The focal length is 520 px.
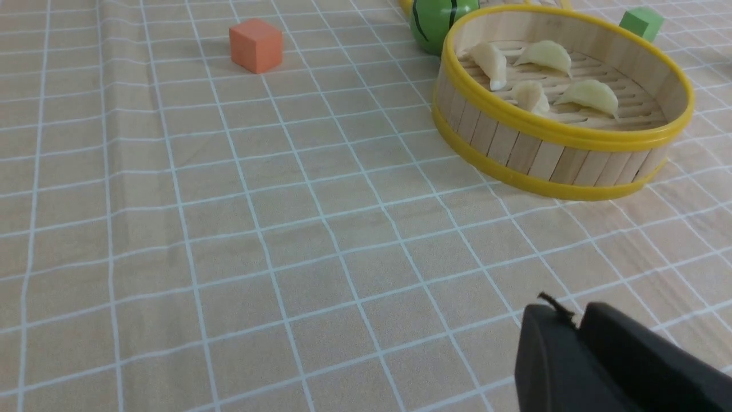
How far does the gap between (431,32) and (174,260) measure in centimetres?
35.5

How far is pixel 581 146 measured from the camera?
1.288 feet

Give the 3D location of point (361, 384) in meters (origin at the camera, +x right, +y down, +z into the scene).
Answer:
(-0.004, 0.099, 0.298)

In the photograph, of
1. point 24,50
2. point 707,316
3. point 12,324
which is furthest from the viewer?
point 24,50

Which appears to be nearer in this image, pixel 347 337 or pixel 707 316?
pixel 347 337

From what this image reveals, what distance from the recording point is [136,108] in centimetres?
45.0

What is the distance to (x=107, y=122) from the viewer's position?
17.01 inches

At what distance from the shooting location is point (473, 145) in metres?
0.44

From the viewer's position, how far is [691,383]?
3.37 inches

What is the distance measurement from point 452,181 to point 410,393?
0.19 meters

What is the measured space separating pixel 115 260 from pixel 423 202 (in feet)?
0.73

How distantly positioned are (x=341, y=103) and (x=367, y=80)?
1.96 inches

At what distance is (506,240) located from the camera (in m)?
0.39

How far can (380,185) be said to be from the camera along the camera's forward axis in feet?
1.36

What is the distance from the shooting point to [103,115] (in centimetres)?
43.9

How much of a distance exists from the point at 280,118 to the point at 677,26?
1.883ft

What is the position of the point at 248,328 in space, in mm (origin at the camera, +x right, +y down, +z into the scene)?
(-73, 70, 315)

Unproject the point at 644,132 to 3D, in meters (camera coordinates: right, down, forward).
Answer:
(0.210, -0.061, 0.396)

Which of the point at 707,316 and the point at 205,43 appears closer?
the point at 707,316

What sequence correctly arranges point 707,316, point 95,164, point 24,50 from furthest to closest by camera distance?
1. point 24,50
2. point 95,164
3. point 707,316

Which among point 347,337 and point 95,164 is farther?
point 95,164

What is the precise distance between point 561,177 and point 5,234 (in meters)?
0.40

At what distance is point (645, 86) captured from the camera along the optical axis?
512mm
